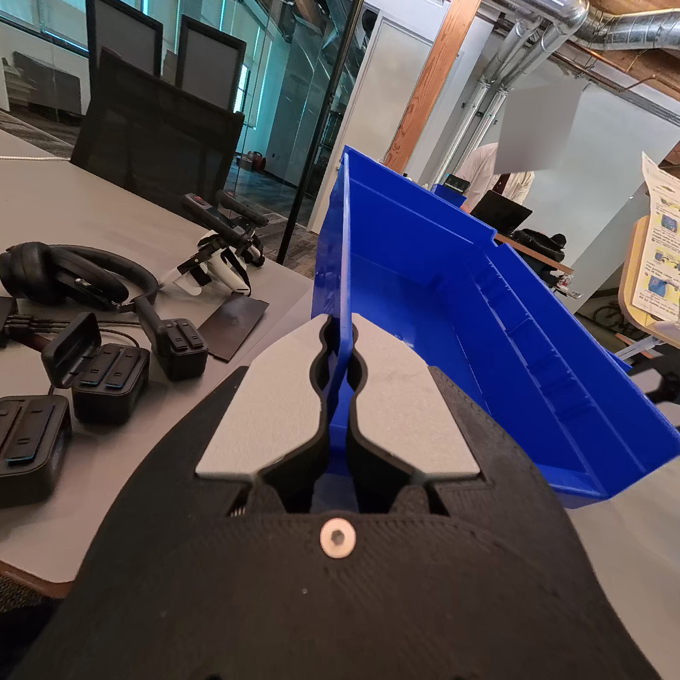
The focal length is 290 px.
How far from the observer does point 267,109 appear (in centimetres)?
494.3

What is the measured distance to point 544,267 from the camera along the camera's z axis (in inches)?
69.06

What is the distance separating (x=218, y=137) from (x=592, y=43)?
3752 mm

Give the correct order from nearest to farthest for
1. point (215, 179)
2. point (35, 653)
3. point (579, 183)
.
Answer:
point (35, 653) < point (215, 179) < point (579, 183)

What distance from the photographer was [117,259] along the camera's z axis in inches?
19.28

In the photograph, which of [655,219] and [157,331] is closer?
[157,331]

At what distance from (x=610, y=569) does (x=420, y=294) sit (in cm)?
30.4

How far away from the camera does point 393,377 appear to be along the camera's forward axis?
8.9 centimetres

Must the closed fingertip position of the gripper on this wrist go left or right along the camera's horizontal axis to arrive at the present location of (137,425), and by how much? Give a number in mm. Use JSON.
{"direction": "left", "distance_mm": 222}

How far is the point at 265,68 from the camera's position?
15.232ft

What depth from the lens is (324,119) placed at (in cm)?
153.5

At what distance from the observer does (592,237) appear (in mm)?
4142

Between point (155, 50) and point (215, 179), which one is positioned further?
point (155, 50)

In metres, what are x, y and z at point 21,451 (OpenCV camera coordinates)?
(-0.233, 0.081, 0.208)

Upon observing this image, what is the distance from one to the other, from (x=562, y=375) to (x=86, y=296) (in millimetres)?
550

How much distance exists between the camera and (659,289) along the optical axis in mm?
481

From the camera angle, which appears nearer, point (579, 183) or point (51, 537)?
point (51, 537)

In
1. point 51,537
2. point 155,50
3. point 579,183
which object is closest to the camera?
point 51,537

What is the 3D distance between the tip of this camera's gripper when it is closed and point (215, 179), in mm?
928

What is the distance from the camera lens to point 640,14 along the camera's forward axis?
231.0 cm

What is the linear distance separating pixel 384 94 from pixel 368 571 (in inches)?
177.42

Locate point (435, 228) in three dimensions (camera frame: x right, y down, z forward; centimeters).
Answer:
(11.6, -13.5, 34.7)

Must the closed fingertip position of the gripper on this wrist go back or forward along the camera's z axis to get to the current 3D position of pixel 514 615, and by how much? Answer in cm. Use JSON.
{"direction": "back", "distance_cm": 10.2}

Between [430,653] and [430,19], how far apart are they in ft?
15.099

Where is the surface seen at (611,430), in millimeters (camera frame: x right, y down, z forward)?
(180, 60, 189)

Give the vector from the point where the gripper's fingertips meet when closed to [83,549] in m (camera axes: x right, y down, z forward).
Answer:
(-0.200, 0.174, 0.080)

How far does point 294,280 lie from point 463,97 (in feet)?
14.419
